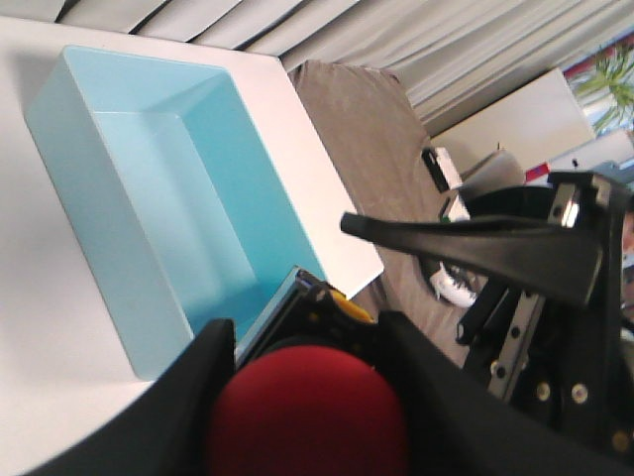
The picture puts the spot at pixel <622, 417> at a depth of 6.1 inches.
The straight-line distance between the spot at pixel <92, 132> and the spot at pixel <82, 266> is 5.2 inches.
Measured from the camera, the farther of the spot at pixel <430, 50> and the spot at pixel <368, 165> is the spot at pixel <430, 50>.
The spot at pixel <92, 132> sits 17.2 inches from the camera.
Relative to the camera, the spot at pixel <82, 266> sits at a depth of 18.8 inches.
